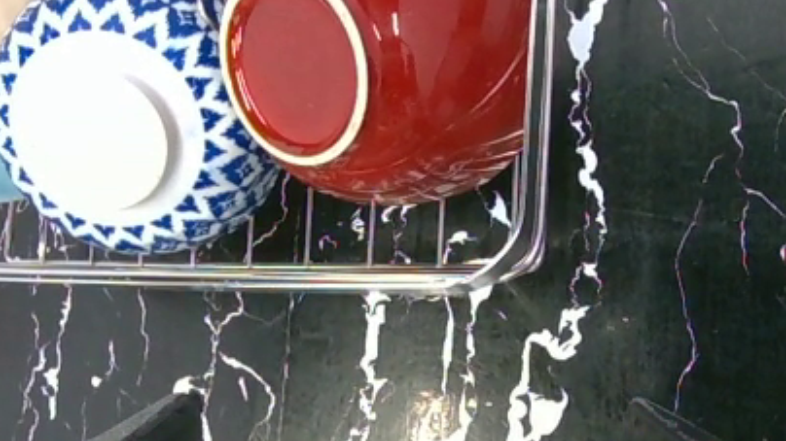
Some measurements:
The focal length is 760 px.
- Which half of the photo, left or right, would you crop off to get rid of the blue-white patterned bowl seen at 123,140?
- Left
- Would shoving the blue-white patterned bowl seen at 123,140 rightward bring it closer to the middle of the picture?
- Yes
